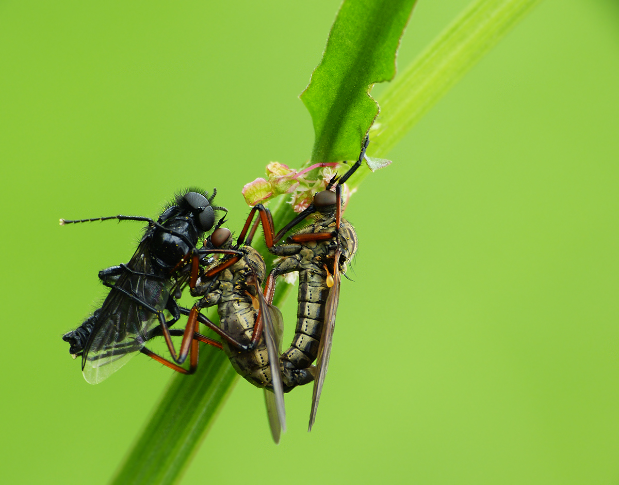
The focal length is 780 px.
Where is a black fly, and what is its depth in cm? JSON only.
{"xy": [145, 287], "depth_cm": 4.4}
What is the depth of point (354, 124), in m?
0.04
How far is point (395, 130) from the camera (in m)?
0.04
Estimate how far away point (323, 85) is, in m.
0.04
